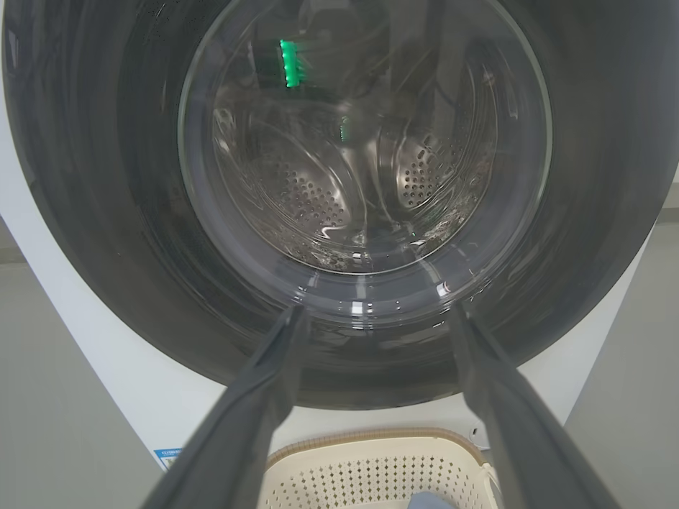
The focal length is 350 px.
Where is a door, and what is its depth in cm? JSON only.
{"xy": [612, 236], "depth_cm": 29.9}
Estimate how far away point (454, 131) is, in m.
0.306
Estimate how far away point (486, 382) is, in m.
0.078
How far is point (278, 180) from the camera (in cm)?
32.7
